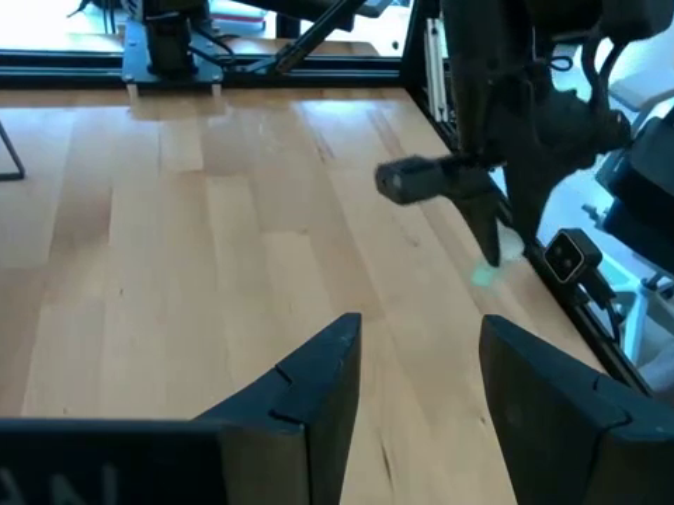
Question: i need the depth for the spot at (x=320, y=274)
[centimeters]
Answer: 46.0 centimeters.

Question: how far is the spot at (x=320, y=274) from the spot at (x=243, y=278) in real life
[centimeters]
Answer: 7.4 centimeters.

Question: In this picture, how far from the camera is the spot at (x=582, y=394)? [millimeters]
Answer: 63 millimeters.

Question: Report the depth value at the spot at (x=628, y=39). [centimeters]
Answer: 24.4 centimeters.

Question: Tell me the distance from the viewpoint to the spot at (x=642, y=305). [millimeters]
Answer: 1279 millimeters.

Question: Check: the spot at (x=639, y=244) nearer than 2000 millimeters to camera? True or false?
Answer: True.

